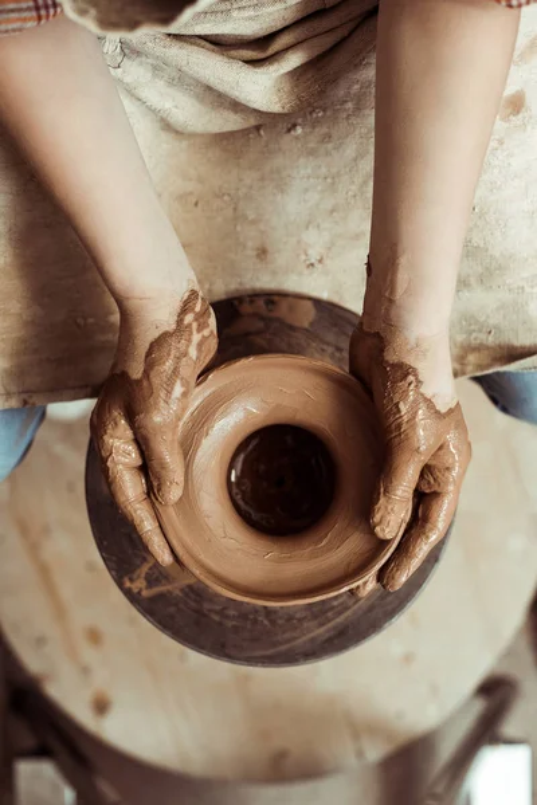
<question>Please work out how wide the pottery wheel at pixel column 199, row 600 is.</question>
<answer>25.5cm</answer>
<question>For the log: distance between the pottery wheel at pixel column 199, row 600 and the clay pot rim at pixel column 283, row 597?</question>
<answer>14.4cm</answer>
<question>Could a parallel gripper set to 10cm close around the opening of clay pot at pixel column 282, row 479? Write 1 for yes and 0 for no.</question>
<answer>1</answer>
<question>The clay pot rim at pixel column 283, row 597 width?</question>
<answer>15.2cm</answer>
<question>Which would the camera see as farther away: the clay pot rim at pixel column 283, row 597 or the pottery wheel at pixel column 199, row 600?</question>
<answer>The pottery wheel</answer>
